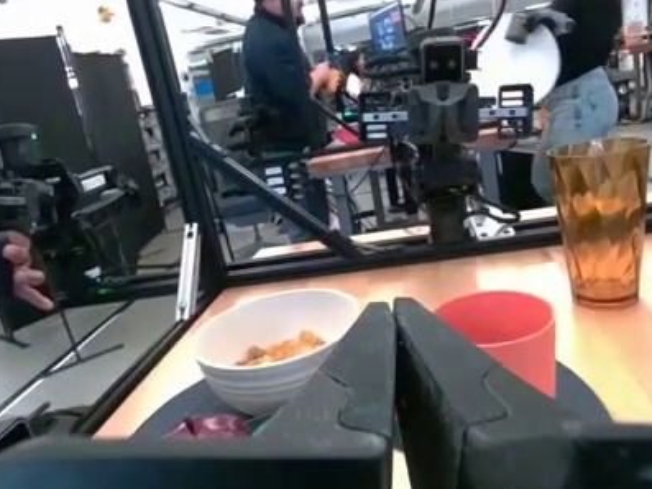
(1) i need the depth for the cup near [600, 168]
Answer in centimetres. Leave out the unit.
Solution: 47.7
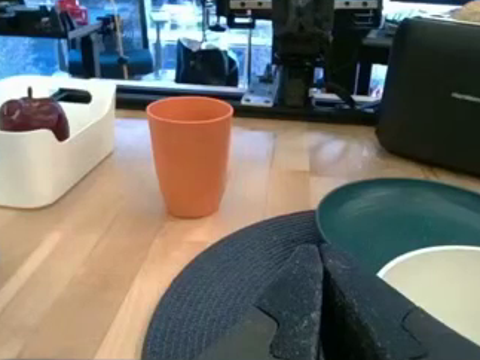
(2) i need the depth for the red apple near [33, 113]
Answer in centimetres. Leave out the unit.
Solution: 48.6
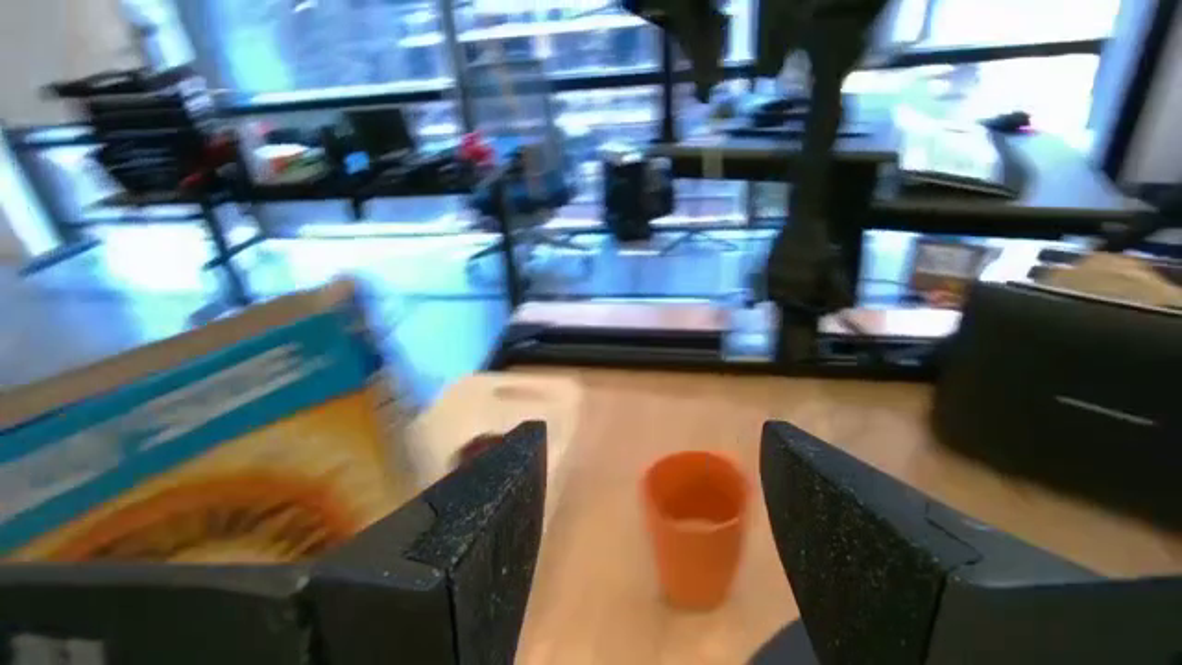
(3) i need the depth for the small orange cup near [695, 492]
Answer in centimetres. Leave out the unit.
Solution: 45.5
